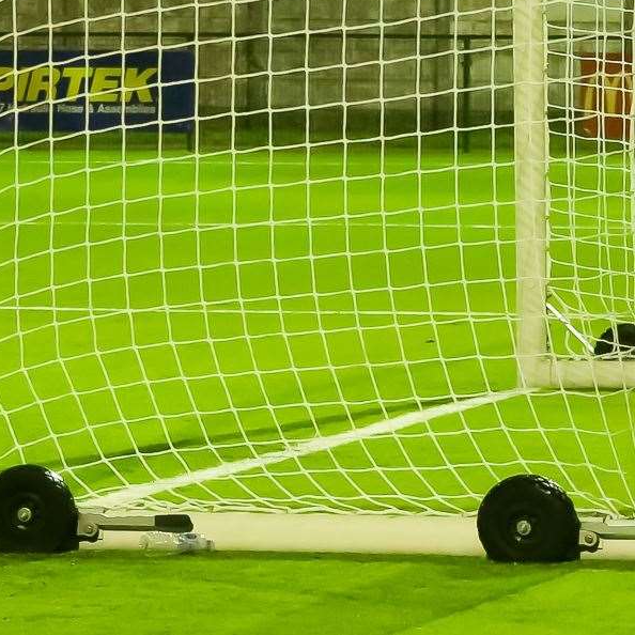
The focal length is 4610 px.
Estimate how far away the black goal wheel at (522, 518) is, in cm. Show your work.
Edges: (476, 523), (581, 523)
Actual size ≈ 24.9 cm
Size in pixels = 581 − 476 = 105 px
Depth = focal length × actual size / size in pixels = 4610 × 24.9 / 105 = 1093.2 cm
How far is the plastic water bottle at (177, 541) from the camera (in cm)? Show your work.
Edges: (139, 542), (214, 542)
Actual size ≈ 18.4 cm
Size in pixels = 214 − 139 = 75 px
Depth = focal length × actual size / size in pixels = 4610 × 18.4 / 75 = 1131.0 cm
